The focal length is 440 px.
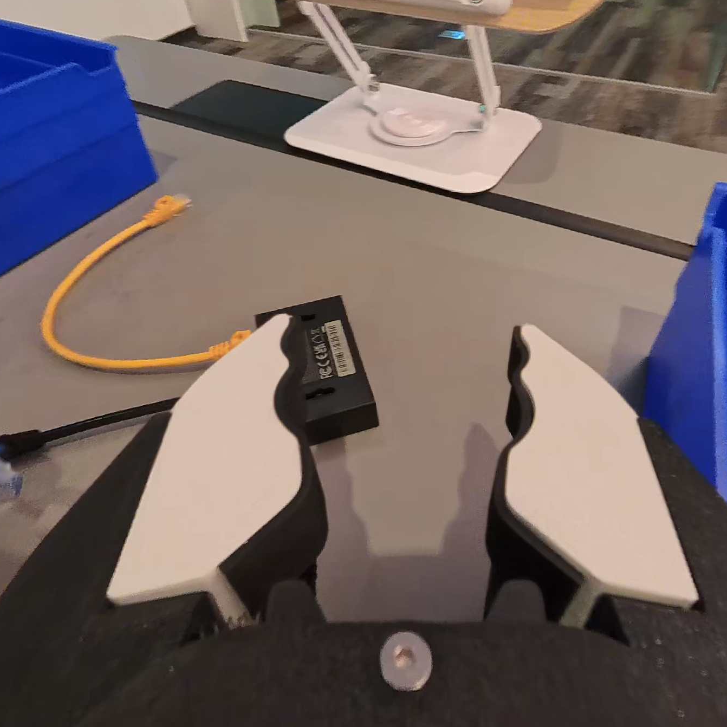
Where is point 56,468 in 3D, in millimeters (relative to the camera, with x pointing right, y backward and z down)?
(-155, -246, 54)

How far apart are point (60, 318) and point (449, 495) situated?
28.2 centimetres

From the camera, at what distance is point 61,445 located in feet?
0.833

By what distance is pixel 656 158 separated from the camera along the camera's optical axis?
0.374 m

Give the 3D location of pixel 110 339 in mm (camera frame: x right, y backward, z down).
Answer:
(-159, -301, -16)

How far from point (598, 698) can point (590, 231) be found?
0.347 metres

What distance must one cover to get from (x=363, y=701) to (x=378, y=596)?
156mm

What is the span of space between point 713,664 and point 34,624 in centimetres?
8.4

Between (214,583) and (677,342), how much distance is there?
0.200m

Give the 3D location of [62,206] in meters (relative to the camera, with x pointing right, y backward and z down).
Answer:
(-0.227, -0.362, -0.121)

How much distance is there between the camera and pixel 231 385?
0.099 meters

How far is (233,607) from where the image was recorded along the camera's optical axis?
2.60 inches

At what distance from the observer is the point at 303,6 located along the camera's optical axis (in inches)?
13.97

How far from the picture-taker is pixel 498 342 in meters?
0.264

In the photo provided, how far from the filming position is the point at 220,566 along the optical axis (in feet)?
0.211

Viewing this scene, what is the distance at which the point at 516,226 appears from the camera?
33.2 cm

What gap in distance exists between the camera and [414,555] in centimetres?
19.6
